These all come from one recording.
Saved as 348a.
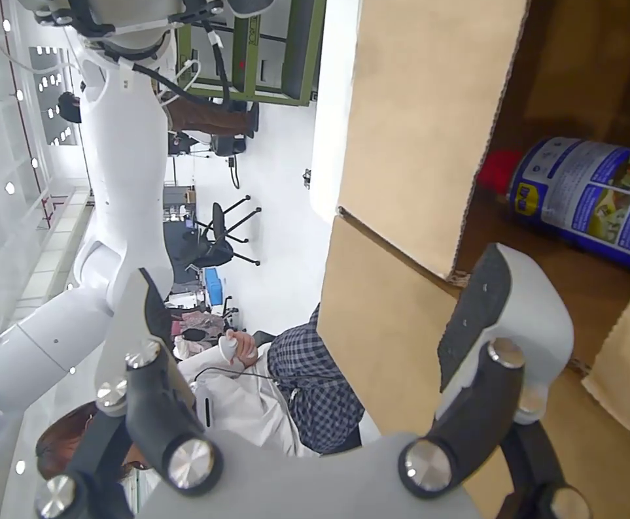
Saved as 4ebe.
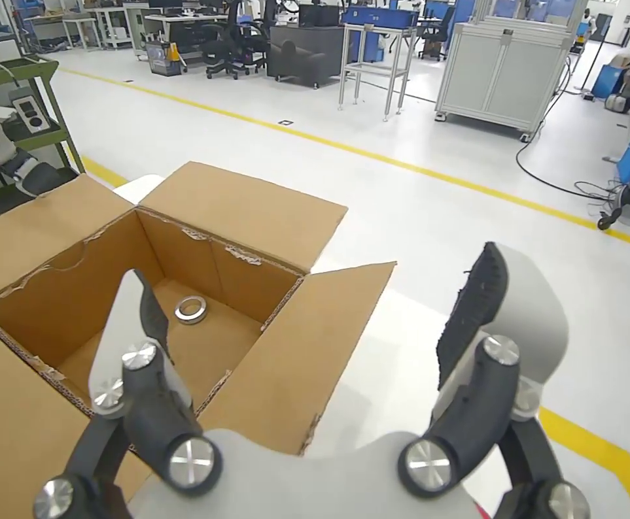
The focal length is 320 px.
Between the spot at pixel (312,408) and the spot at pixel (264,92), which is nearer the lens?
spot at pixel (312,408)
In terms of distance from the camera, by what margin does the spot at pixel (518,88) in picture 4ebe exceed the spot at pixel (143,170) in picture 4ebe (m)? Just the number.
0.45
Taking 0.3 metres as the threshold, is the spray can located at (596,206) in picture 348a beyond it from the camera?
no
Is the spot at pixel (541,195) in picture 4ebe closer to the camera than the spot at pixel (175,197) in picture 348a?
yes
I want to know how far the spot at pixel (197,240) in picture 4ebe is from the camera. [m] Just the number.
0.44
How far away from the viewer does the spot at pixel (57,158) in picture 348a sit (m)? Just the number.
5.15
